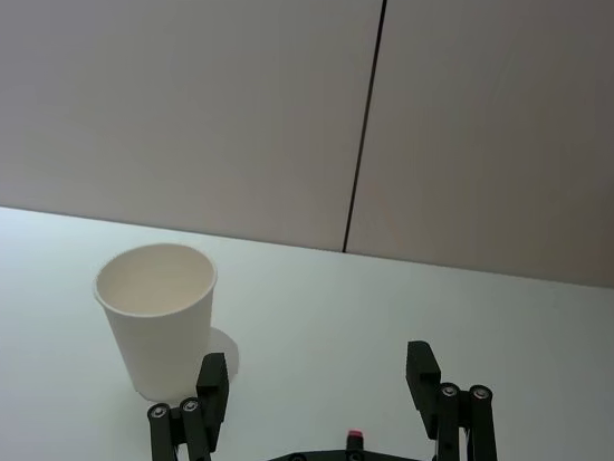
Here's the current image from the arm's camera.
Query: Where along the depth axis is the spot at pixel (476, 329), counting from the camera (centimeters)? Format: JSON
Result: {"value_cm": 47.0}
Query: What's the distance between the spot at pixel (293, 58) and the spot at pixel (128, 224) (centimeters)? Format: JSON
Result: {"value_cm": 30.5}
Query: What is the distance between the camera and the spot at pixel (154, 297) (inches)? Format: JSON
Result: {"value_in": 14.3}
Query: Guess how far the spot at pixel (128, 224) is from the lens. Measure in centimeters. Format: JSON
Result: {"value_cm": 57.0}
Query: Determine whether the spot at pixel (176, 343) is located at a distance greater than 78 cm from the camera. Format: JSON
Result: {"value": false}
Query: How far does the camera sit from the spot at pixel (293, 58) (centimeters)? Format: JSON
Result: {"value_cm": 43.0}
